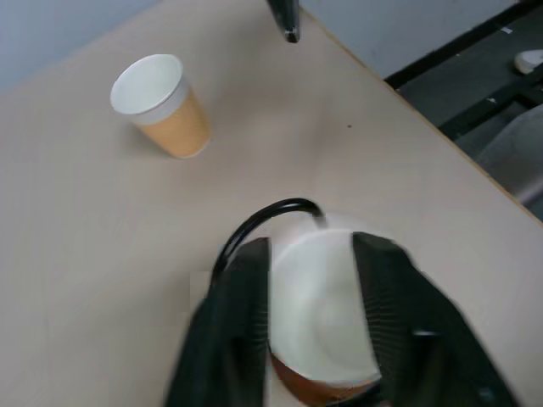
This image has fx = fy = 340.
Query: How far is point (147, 79) from where the picture was taken?
Result: 11.6 inches.
Query: Does point (184, 172) lie beyond 7.9 inches of the camera? Write 1 for yes and 0 for no.
Result: 1
Query: From the camera, how far is point (188, 337)?
Result: 2.6 inches.
Query: From this vantage point, how far off is point (484, 38)?
Result: 41.9 inches.
Query: Straight-line distance, point (188, 337) to point (184, 172)?
Result: 10.5 inches.
Query: Please estimate how far point (382, 256) lies from point (484, 38).
Result: 51.6 inches.
Query: What distance is point (311, 91) from the camera at?
Result: 12.7 inches.
Query: Point (382, 256) — depth?
Result: 3.1 inches.
